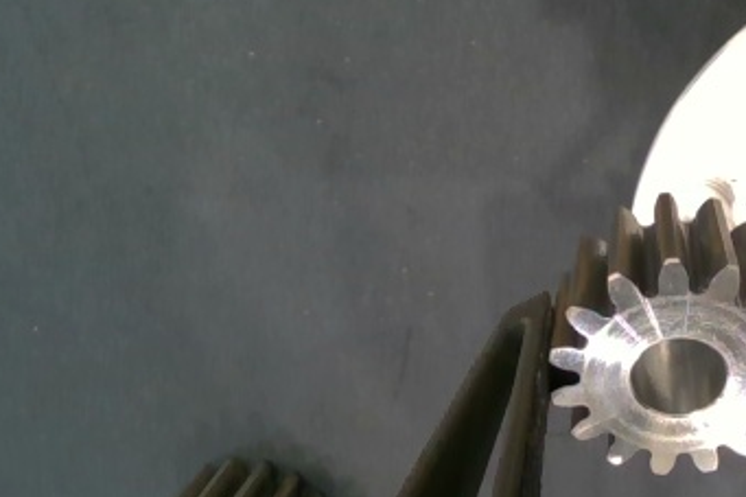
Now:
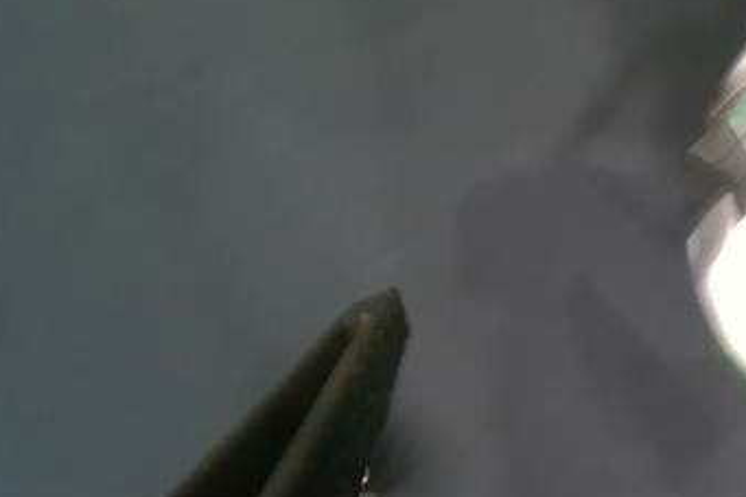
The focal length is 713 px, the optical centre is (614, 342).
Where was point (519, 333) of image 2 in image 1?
hidden
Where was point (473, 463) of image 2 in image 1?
out of view
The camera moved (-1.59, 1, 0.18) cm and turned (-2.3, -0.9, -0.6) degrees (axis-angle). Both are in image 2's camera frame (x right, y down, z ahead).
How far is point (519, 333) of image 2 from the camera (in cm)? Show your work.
Match in image 1: hidden, so can't triangulate
Estimated depth ≈ 20.5 cm
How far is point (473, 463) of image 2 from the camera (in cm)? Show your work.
Match in image 1: out of view, so can't triangulate
Estimated depth ≈ 23.2 cm
